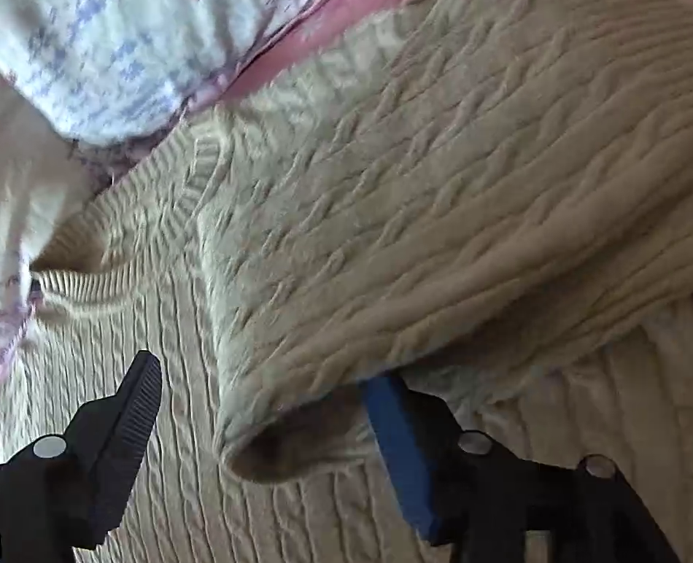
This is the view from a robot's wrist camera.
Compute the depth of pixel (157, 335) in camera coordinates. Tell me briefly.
Pixel (157, 335) sits about 23.4 cm away.

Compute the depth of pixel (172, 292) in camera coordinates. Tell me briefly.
Pixel (172, 292) sits about 23.6 cm away.

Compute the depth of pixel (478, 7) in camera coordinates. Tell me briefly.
Pixel (478, 7) sits about 13.5 cm away.

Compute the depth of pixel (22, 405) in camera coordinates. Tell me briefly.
Pixel (22, 405) sits about 34.6 cm away.

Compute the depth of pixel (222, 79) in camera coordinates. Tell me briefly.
Pixel (222, 79) sits about 23.7 cm away.

